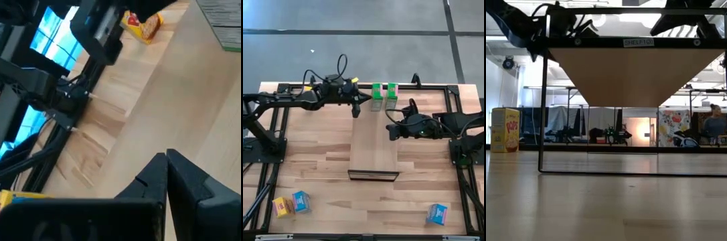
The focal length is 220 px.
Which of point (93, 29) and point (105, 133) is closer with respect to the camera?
point (93, 29)

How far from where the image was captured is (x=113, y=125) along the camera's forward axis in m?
0.524

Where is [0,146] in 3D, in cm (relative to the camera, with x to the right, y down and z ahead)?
(-43.7, 9.7, 84.0)

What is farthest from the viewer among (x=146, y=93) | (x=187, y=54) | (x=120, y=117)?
(x=120, y=117)

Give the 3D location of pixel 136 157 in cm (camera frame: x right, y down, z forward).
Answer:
(1.9, 4.2, 24.5)

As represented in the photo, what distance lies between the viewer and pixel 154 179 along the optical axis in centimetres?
7.0

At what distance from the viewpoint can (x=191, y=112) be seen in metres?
0.214

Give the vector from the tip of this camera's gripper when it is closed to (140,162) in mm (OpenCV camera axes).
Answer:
(1, 28, 131)

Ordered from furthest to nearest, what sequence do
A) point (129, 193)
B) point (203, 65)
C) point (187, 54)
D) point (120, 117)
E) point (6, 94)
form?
point (6, 94) → point (120, 117) → point (187, 54) → point (203, 65) → point (129, 193)

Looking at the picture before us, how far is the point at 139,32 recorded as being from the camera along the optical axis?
0.506m

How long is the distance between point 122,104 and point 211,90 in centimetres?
32.8

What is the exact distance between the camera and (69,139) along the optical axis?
0.637 meters

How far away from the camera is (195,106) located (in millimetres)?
213

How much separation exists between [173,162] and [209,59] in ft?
0.572

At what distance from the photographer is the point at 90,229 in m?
0.036

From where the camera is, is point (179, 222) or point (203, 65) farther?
point (203, 65)

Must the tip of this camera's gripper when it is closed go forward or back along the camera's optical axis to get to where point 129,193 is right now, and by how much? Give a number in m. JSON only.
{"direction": "back", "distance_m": 0.045}

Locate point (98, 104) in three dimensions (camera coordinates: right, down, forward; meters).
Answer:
(-0.057, -0.042, 0.594)

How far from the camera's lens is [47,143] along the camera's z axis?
672 millimetres

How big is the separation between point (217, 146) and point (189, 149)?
0.090ft

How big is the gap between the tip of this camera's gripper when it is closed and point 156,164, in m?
0.025

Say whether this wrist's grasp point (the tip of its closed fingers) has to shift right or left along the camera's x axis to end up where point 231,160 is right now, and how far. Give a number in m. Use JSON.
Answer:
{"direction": "right", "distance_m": 0.070}

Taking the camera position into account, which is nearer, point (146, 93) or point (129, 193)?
point (129, 193)

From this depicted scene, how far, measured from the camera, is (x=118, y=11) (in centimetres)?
19.6

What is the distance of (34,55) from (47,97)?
1.460ft

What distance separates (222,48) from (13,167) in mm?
581

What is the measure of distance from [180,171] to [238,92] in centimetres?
14.6
